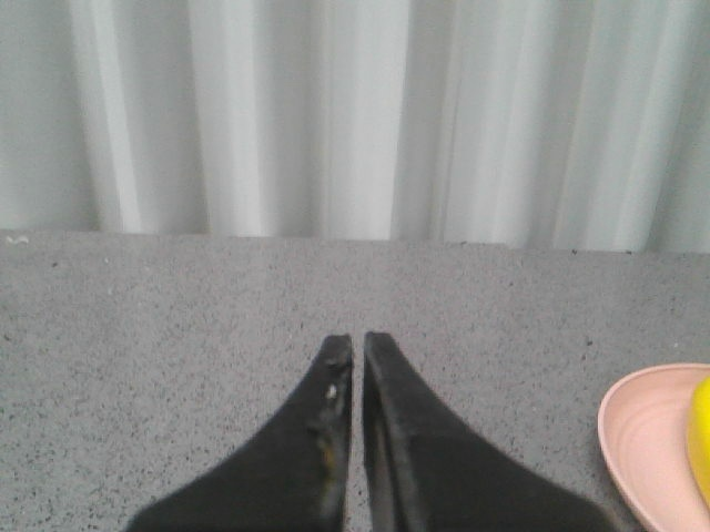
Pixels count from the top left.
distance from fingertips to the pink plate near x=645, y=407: 13.3 in
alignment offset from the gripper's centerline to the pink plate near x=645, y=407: 7.9 in right, 6.5 in down
